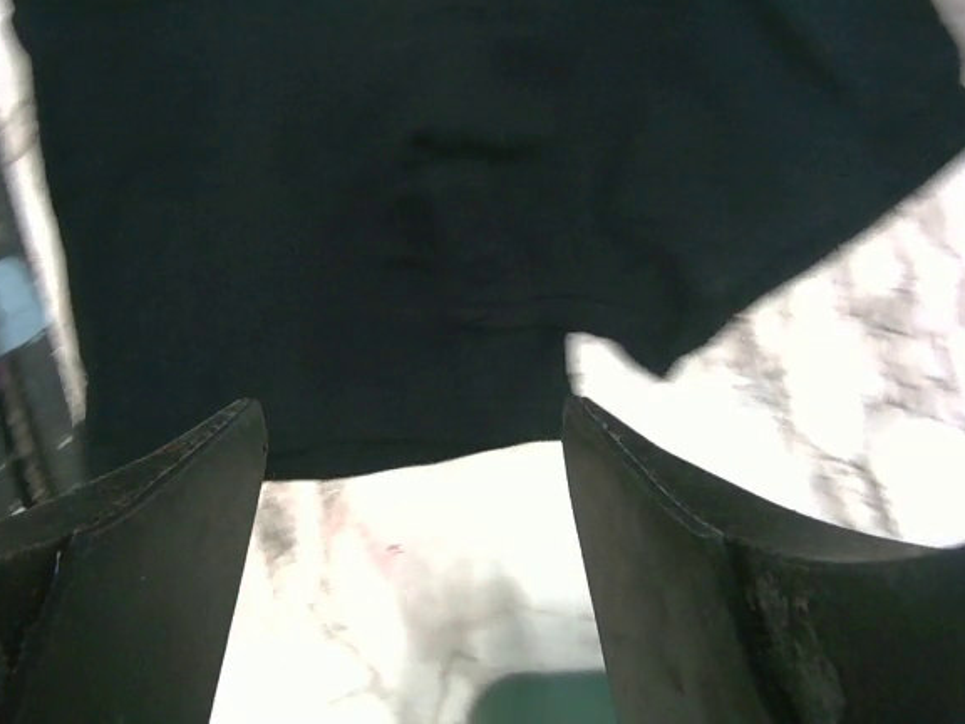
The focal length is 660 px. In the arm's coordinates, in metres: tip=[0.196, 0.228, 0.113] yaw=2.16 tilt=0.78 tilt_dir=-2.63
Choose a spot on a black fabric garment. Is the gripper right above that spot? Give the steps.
Black fabric garment: pixel (354, 175)
Going straight down, the gripper lands at: (402, 352)
Offset right in the image ~ -0.016 m
Offset up in the image ~ 0.065 m
Image right, in the arm's axes = (cos(yaw), sin(yaw)) = (cos(2.16), sin(2.16)) = (-0.556, 0.831)
Image up, in the arm's axes = (-sin(yaw), cos(yaw)) = (-0.831, -0.556)
Move = offset right * image right + offset up * image up = -0.016 * (-0.556, 0.831) + 0.065 * (-0.831, -0.556) = (-0.045, -0.049) m
Goal = tip + move = (0.196, 0.228) + (-0.045, -0.049) = (0.151, 0.179) m
Distance to move = sqrt((-0.045)**2 + (-0.049)**2) = 0.067 m
Lined up (within 0.02 m)? 0.067 >= 0.02, so no
